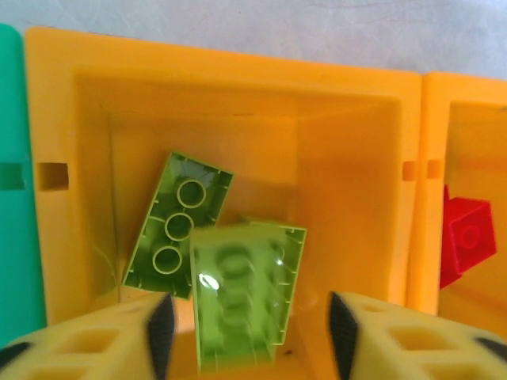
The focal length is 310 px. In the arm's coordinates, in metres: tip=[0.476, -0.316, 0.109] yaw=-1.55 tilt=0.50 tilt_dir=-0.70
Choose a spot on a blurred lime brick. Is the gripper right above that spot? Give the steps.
Blurred lime brick: at (245, 293)
Going straight down, the gripper lands at: (225, 275)
Error right in the image: about 0.009 m
Error up in the image: about -0.008 m
Image right, in the arm's axes = (cos(yaw), sin(yaw)) = (cos(-1.55), sin(-1.55)) = (0.021, -1.000)
Image up, in the arm's axes = (-sin(yaw), cos(yaw)) = (1.000, 0.021)
Move = error right * image right + error up * image up = 0.009 * (0.021, -1.000) + (-0.008) * (1.000, 0.021) = (-0.008, -0.009) m
Goal = tip + move = (0.476, -0.316) + (-0.008, -0.009) = (0.468, -0.325) m
Length of the move = sqrt((-0.008)^2 + (-0.009)^2) = 0.012 m
Lined up (within 0.02 m)? 0.012 < 0.02, so yes
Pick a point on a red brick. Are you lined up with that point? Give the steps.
Red brick: at (467, 237)
Going straight down, the gripper lands at: (225, 275)
Error right in the image: about 0.135 m
Error up in the image: about 0.003 m
Image right, in the arm's axes = (cos(yaw), sin(yaw)) = (cos(-1.55), sin(-1.55)) = (0.021, -1.000)
Image up, in the arm's axes = (-sin(yaw), cos(yaw)) = (1.000, 0.021)
Move = error right * image right + error up * image up = 0.135 * (0.021, -1.000) + 0.003 * (1.000, 0.021) = (0.006, -0.135) m
Goal = tip + move = (0.476, -0.316) + (0.006, -0.135) = (0.482, -0.451) m
Length of the move = sqrt(0.006^2 + (-0.135)^2) = 0.135 m
Lined up (within 0.02 m)? 0.135 >= 0.02, so no
